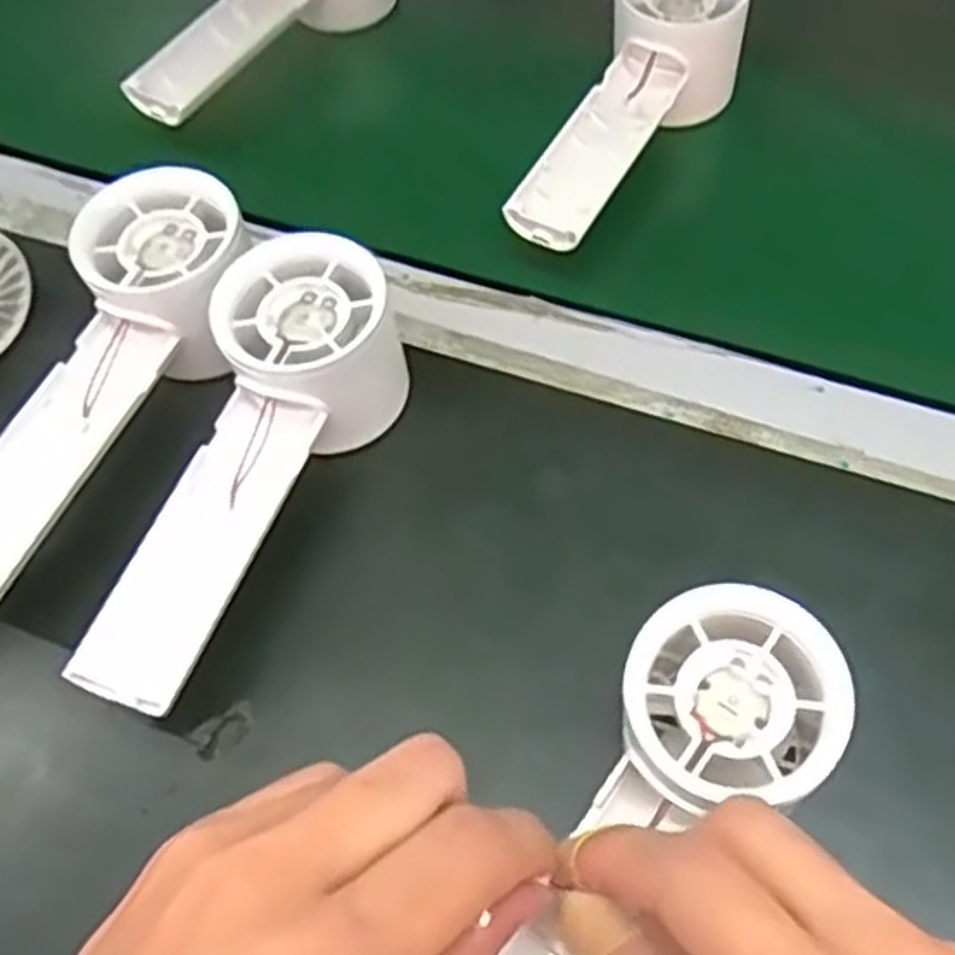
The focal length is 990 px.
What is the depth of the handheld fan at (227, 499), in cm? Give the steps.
Edge pixels: (351, 239), (162, 716)
True size ≈ 17.2 cm
Apparent size = √((351 - 162)² + (716 - 239)²) = 513 px
Depth = focal length · true size / apparent size = 990 · 17.2 / 513 = 33.2 cm
